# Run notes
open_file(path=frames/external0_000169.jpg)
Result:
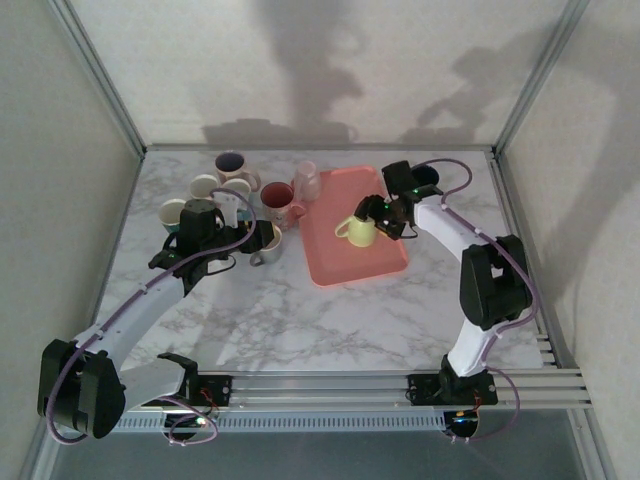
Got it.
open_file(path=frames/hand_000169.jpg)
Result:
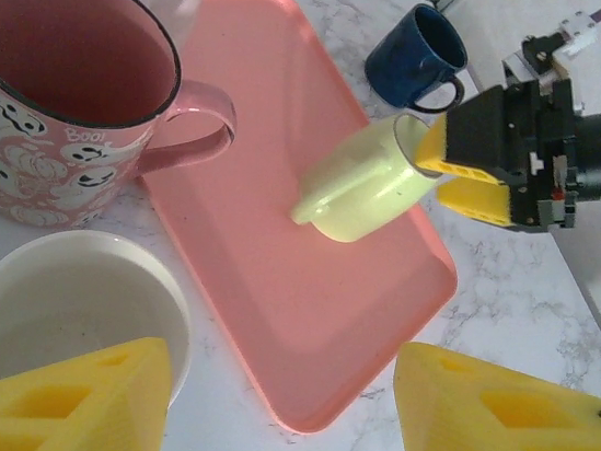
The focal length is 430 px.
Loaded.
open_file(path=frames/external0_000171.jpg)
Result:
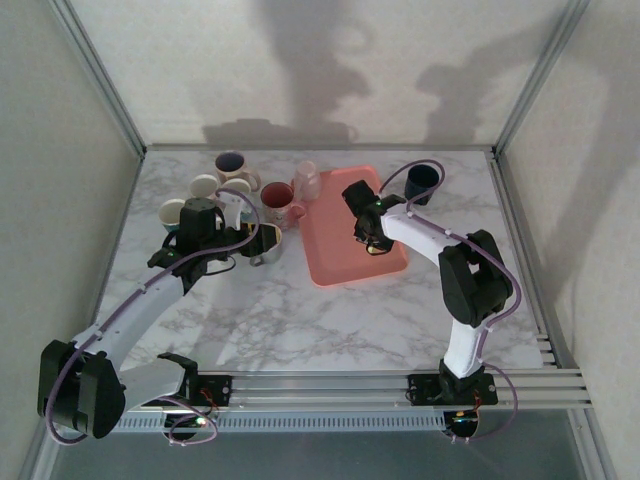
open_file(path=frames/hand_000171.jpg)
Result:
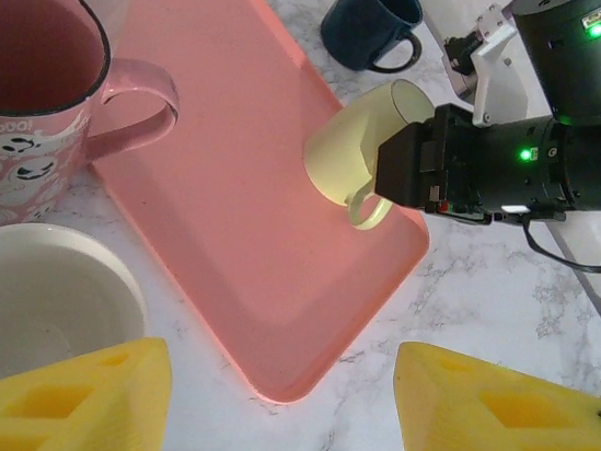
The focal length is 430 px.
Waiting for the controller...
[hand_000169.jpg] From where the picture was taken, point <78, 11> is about 7.9 inches away.
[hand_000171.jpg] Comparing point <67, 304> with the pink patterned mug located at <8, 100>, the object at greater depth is the pink patterned mug located at <8, 100>.
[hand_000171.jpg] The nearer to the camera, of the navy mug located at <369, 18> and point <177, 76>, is point <177, 76>.
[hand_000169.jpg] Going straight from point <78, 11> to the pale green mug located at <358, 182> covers 8.2 inches.
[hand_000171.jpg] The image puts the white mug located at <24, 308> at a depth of 8.4 inches.
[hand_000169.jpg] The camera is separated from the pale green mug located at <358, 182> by 12.8 inches.
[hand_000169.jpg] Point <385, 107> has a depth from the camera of 20.6 inches.
